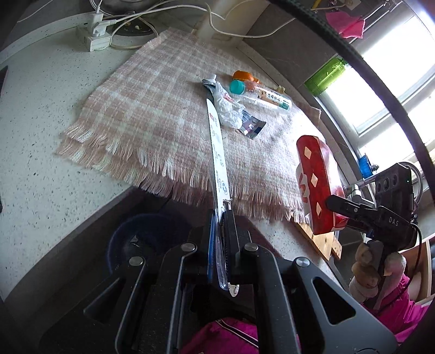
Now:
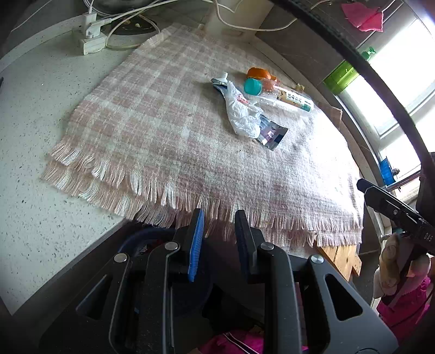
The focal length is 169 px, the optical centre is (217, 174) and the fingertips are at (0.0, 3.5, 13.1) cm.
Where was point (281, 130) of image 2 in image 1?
[260, 123]
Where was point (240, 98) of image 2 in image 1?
[226, 96]
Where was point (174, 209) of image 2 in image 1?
[172, 180]
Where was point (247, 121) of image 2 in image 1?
[231, 115]
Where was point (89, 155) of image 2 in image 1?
[102, 135]
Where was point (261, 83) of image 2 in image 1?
[244, 84]
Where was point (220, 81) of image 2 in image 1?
[209, 82]
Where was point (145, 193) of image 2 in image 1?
[149, 165]
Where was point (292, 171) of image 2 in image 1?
[269, 157]
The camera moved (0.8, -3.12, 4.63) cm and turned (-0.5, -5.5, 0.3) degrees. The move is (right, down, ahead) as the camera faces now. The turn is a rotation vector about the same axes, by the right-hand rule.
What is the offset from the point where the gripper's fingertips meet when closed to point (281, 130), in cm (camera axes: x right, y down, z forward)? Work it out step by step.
Same point in image 1: (260, 123)
Lens distortion: small
With the camera's turn undone = (260, 123) rotated by (0.5, 5.5, -0.3) degrees = (278, 120)
Parallax in y = 120 - 130 = -10 px
Pixels from centre = 120 - 174 = -54 px
Depth = (focal length × move down - pixels from centre × move ahead) / parallax = (169 × (-3.12) - (-54) × 4.63) / (-10) = (-527.28 - (-250.02)) / (-10) = -277.26 / (-10) = 27.7 cm
Right of the camera ≈ 11.5 cm
Down from the camera ≈ -7.8 cm
From the fingertips = (right, down, depth) - fingertips = (11.5, -7.8, 27.7) - (0.0, 3.5, 13.1) = (11.5, -11.3, 14.6) cm
Would the fingertips close on that exact spot? no
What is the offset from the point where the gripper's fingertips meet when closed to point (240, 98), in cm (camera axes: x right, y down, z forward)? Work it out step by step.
Same point in image 1: (226, 96)
Lens distortion: small
With the camera's turn undone = (226, 96) rotated by (0.5, 5.5, -0.3) degrees = (242, 93)
Parallax in y = 93 - 98 = -5 px, too small to triangulate
Depth by eye ≈ 25.5 cm
Right of the camera ≈ 3.8 cm
Down from the camera ≈ -12.4 cm
From the fingertips = (right, down, depth) - fingertips = (3.8, -12.4, 25.5) - (0.0, 3.5, 13.1) = (3.8, -15.9, 12.4) cm
Would the fingertips close on that exact spot? no
